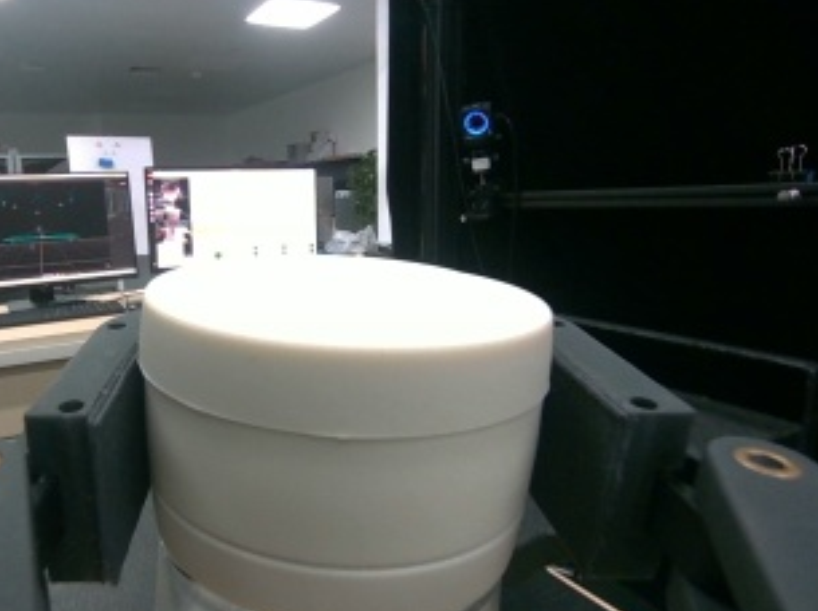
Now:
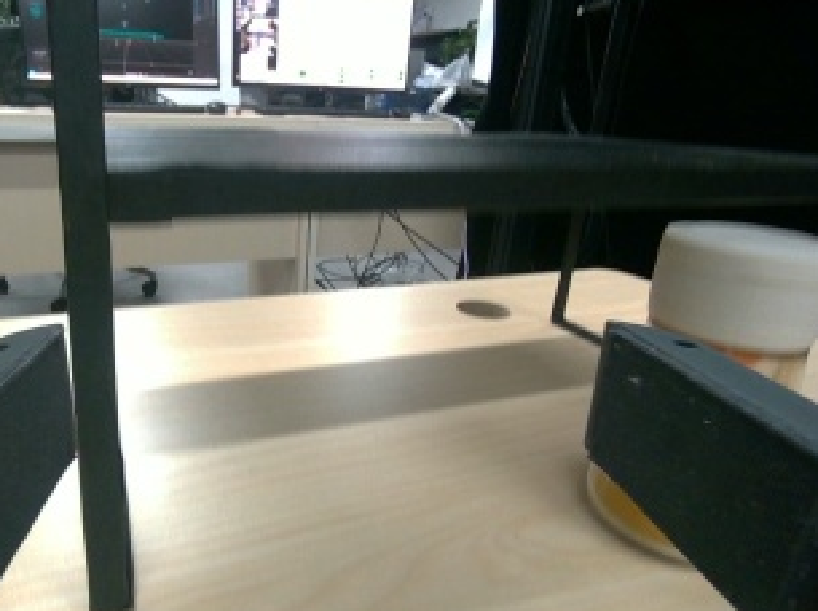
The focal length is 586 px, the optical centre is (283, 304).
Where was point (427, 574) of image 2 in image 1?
out of view
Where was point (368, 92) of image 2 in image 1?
hidden
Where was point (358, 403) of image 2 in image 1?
out of view
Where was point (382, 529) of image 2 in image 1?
out of view
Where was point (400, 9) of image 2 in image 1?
[305, 191]
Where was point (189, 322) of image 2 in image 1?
out of view
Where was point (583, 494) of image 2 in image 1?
out of view
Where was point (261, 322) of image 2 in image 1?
out of view
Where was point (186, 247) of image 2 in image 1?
hidden
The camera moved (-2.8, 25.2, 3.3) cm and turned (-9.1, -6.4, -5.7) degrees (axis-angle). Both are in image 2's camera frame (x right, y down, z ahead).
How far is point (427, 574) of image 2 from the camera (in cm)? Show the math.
Same point in image 1: out of view, so can't triangulate
Depth ≈ 18.6 cm
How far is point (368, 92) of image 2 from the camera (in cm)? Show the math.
Same point in image 1: hidden, so can't triangulate
Depth ≈ 183.6 cm
